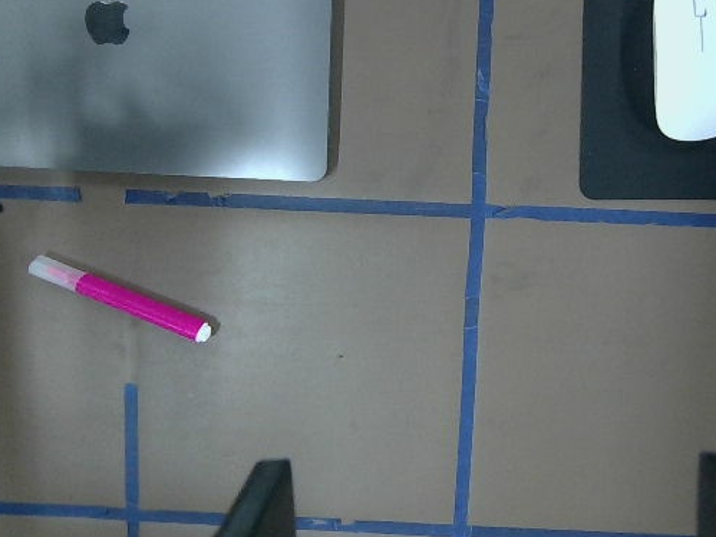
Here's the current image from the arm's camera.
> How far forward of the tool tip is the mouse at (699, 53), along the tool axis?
29.1 cm
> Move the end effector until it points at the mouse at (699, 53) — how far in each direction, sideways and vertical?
right by 15.4 cm and up by 14.2 cm
